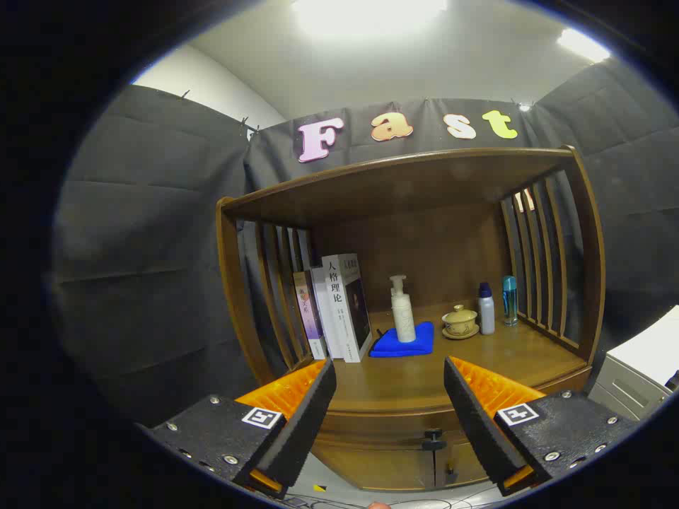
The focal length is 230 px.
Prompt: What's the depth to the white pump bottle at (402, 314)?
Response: 469 mm

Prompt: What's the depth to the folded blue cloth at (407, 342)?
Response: 452 mm

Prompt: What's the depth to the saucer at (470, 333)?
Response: 418 mm

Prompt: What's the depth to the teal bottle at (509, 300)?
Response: 417 mm

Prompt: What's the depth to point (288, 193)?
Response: 310 mm

